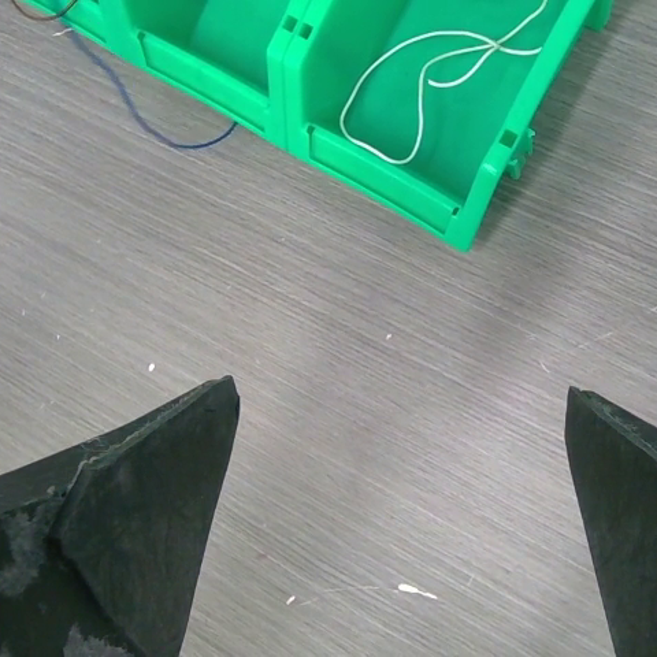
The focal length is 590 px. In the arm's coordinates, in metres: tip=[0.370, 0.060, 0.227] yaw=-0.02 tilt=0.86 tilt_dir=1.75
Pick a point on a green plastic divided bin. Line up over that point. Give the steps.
Green plastic divided bin: at (271, 58)
Going straight down, the gripper lands at: (484, 344)
Offset right in the picture ≈ -0.100 m
Offset up in the picture ≈ 0.146 m
Picture right, in the arm's axes = (cos(yaw), sin(yaw)) = (cos(-0.02), sin(-0.02)) = (1.000, -0.020)
Picture up, in the arm's axes = (-sin(yaw), cos(yaw)) = (0.020, 1.000)
Move = offset right · picture right + offset up · picture up = -0.100 · (1.000, -0.020) + 0.146 · (0.020, 1.000) = (-0.097, 0.148) m
Goal = tip + move = (0.370, 0.060) + (-0.097, 0.148) = (0.273, 0.208) m
Distance to move = √((-0.097)² + 0.148²) = 0.177 m
Lined up already (within 0.02 m)? 0.177 ≥ 0.02, so no
